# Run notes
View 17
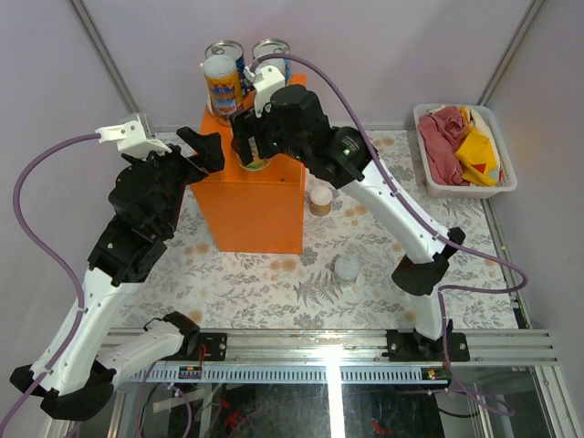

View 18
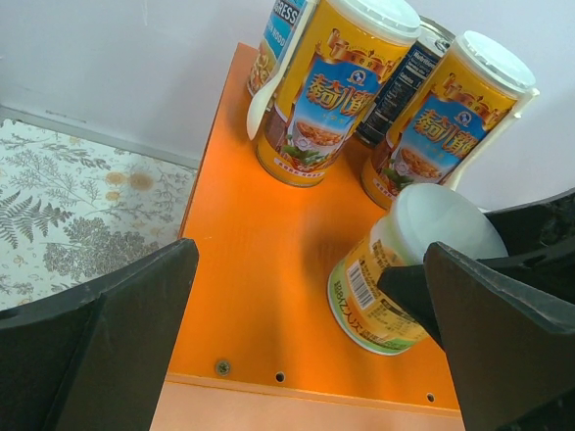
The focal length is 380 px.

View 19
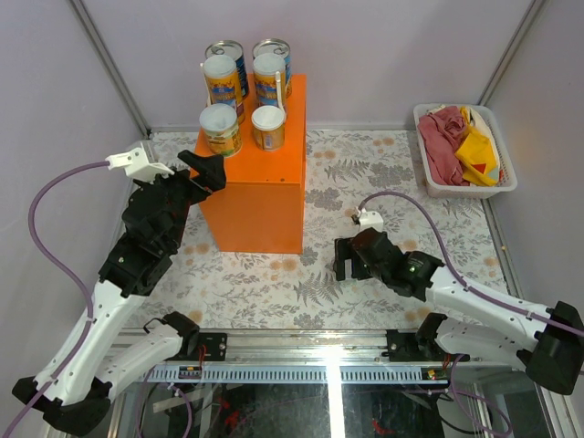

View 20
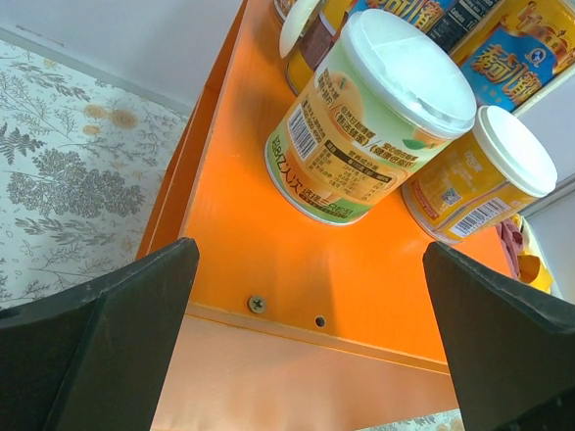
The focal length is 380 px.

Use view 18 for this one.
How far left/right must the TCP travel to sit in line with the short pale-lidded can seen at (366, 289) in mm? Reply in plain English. Roughly 33 millimeters right for the short pale-lidded can seen at (366, 289).
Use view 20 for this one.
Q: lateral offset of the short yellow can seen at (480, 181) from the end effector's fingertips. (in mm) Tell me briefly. Looks like 100 millimeters right.
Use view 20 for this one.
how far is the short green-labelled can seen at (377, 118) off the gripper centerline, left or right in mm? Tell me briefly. Approximately 29 millimeters right.
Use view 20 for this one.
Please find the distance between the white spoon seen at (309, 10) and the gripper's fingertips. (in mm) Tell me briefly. Around 162 millimeters to the white spoon seen at (309, 10).
